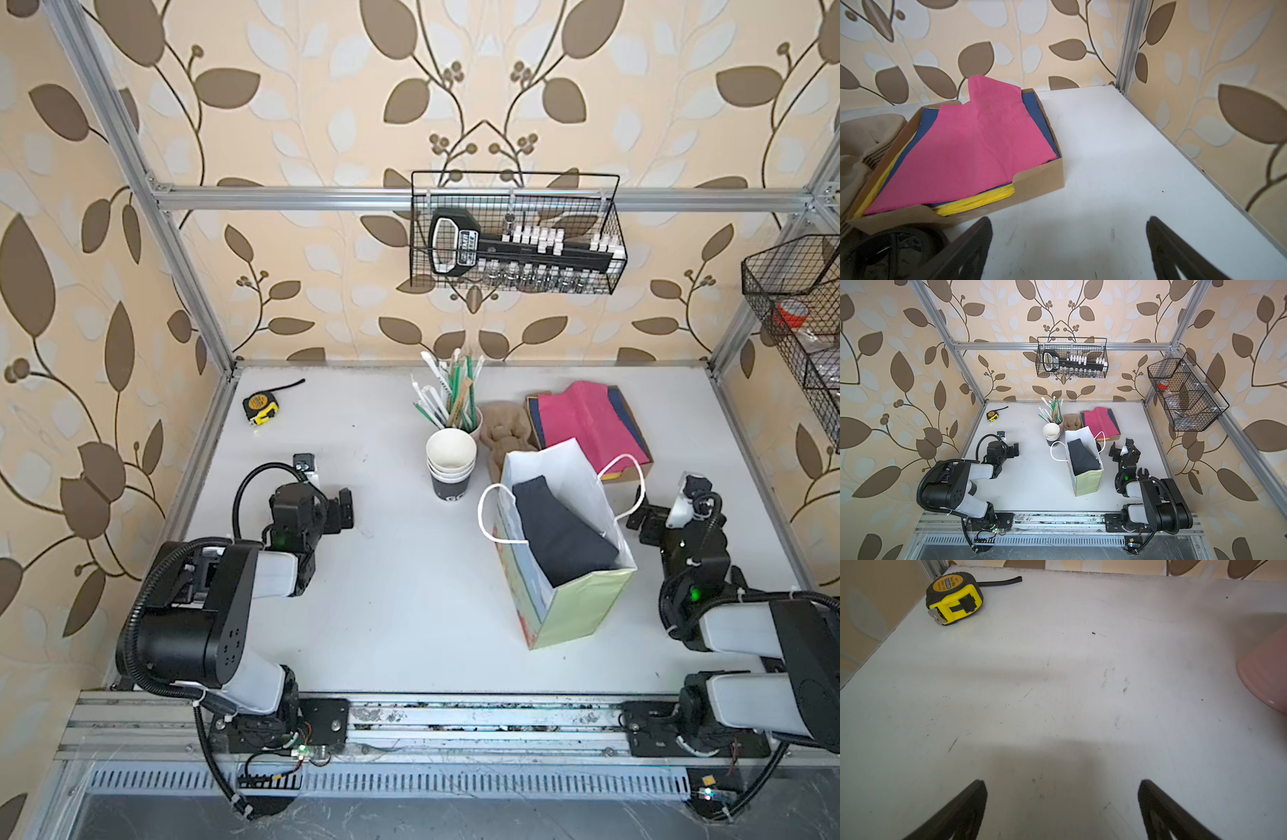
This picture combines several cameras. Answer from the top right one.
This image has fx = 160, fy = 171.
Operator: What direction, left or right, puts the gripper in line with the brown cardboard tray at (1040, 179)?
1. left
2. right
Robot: 1. left
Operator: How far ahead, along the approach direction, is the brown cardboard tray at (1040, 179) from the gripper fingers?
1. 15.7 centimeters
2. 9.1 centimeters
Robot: 2. 9.1 centimeters
